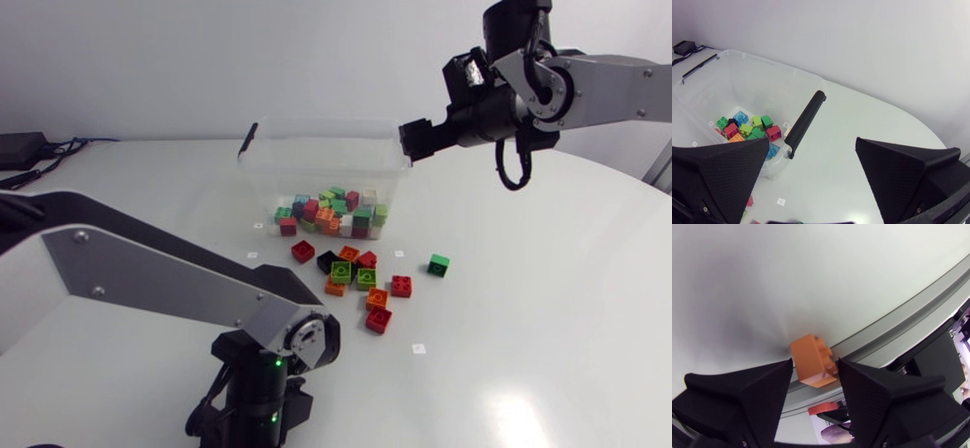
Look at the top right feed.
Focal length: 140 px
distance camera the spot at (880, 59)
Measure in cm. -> About 44.7 cm.
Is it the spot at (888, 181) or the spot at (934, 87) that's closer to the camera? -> The spot at (888, 181).
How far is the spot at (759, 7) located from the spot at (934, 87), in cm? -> It comes to 77.6 cm.
